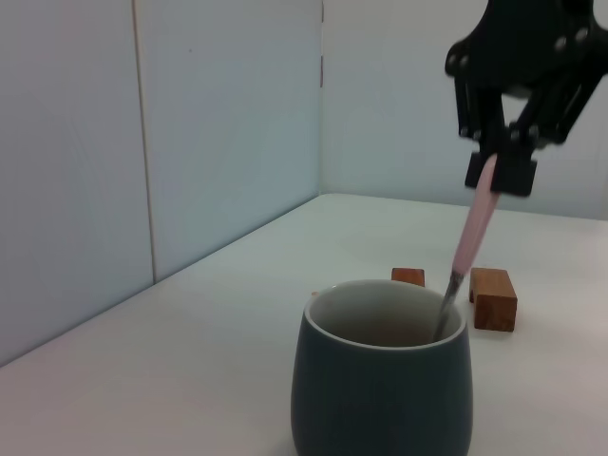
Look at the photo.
> Which of the cup located at 380,380 and the spot at pixel 544,408 is at the front, depth-wise?
Options: the cup located at 380,380 | the spot at pixel 544,408
the cup located at 380,380
> how far is it the spot at pixel 598,313 to the cup located at 380,380
Options: 181 millimeters | 317 millimeters
317 millimeters
> Distance of the spot at pixel 126,259 from the lens?
Options: 504 millimeters | 236 millimeters
504 millimeters
> depth of the spot at pixel 168,298
Options: 515 millimeters | 275 millimeters
515 millimeters
> The spot at pixel 447,310 or the spot at pixel 598,313, which one's closer?
Options: the spot at pixel 447,310 | the spot at pixel 598,313
the spot at pixel 447,310
